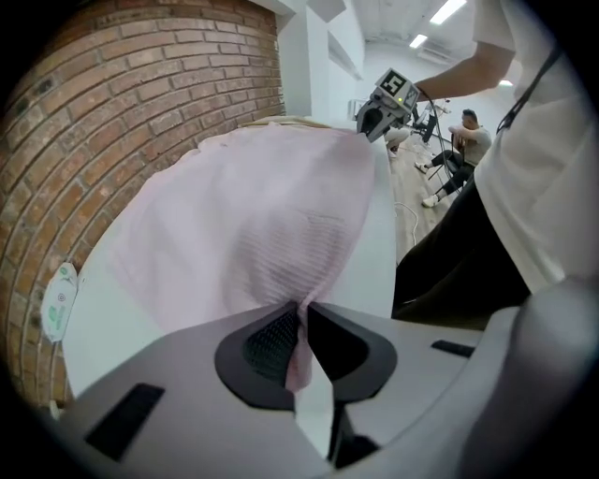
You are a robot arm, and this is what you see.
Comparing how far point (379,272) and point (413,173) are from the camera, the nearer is point (379,272).
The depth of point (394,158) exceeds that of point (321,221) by 180.5 cm.
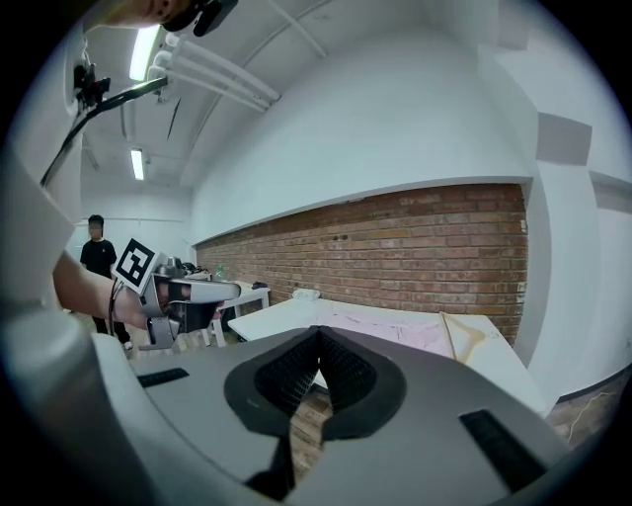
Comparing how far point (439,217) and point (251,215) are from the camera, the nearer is point (439,217).
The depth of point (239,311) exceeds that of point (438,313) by 123.4 cm.
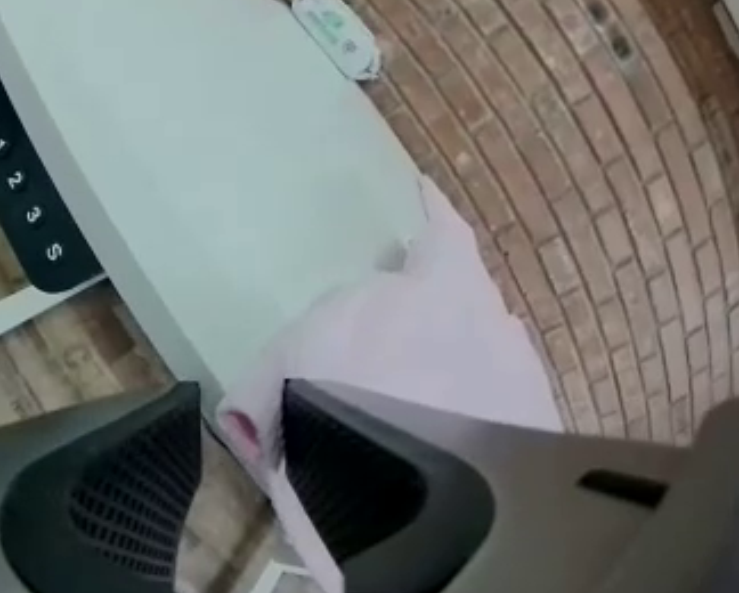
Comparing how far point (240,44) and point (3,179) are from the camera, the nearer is point (3,179).
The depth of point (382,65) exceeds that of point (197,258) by 45.5 cm.
